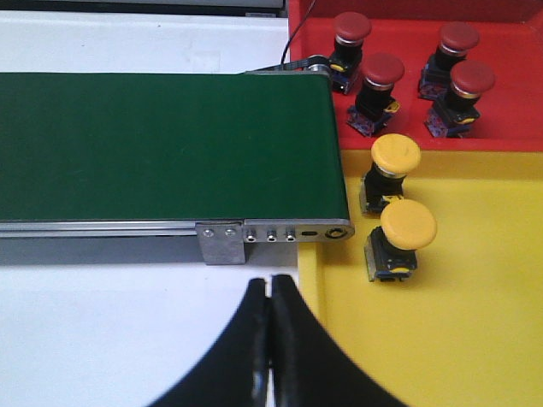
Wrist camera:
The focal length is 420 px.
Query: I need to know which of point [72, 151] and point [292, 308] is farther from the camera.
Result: point [72, 151]
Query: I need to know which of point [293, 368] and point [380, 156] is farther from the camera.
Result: point [380, 156]
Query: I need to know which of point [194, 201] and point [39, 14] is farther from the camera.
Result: point [39, 14]
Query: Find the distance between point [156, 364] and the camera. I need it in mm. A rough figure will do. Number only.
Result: 313
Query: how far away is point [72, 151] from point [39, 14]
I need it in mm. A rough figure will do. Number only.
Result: 313
